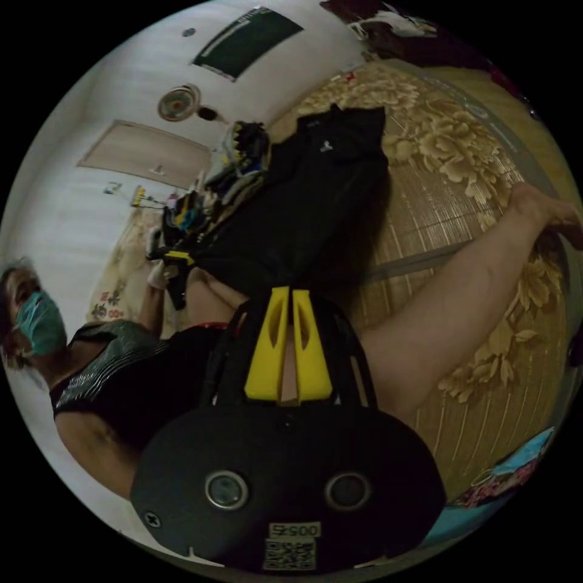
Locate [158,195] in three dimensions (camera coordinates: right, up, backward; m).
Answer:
(-1.546, 1.152, -1.390)

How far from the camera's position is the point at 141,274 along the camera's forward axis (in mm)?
1169

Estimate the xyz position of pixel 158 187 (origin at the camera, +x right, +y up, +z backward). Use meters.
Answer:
(-1.578, 1.266, -1.394)

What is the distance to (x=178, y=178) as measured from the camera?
1566 mm

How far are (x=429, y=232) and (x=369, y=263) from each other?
0.14m

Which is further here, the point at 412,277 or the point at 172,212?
the point at 172,212

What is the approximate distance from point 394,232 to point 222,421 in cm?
39.3

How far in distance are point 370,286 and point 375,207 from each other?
0.597 feet

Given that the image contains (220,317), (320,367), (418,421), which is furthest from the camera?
(220,317)

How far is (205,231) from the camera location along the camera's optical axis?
42.20 inches

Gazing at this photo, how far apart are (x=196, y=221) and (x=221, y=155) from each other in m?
0.59

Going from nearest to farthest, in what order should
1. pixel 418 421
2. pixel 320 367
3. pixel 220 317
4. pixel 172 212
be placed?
1. pixel 320 367
2. pixel 418 421
3. pixel 220 317
4. pixel 172 212

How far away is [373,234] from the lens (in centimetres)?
33.8

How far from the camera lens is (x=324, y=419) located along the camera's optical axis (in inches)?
1.80

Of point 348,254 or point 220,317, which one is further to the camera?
point 220,317

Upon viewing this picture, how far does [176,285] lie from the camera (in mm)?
1210

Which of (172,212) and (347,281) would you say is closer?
(347,281)

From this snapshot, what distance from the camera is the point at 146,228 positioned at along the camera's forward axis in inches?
48.26

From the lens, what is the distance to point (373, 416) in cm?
4.6

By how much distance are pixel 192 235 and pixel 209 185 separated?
1.365 ft

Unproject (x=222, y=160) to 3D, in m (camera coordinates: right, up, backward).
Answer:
(-0.288, 0.557, -0.536)

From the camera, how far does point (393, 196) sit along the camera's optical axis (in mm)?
302

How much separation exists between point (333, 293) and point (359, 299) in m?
0.07
